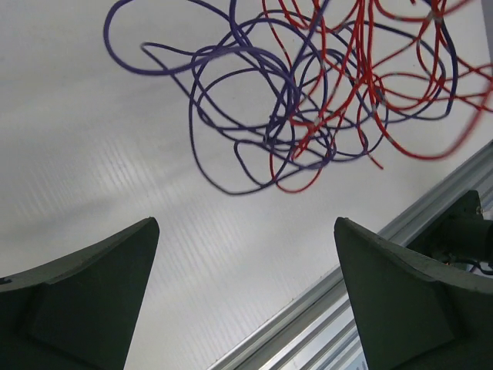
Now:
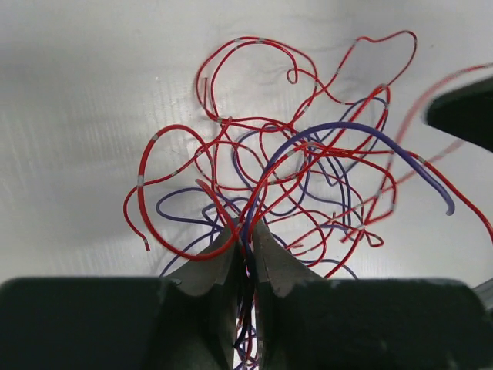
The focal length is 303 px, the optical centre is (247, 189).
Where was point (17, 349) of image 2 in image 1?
on the gripper
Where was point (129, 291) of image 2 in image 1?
on the gripper
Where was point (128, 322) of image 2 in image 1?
on the gripper
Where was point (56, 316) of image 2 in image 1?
on the gripper
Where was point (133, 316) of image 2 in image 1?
on the gripper
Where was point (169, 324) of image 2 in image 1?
on the gripper
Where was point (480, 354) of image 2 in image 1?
on the gripper
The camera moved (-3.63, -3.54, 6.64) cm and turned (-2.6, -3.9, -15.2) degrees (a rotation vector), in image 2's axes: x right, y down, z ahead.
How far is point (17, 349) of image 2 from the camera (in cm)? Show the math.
Same point in image 1: it moves with the camera, so can't triangulate
Estimated depth ≈ 3.0 cm
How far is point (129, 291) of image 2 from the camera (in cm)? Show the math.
Same point in image 1: it moves with the camera, so can't triangulate
Estimated depth ≈ 3.3 cm
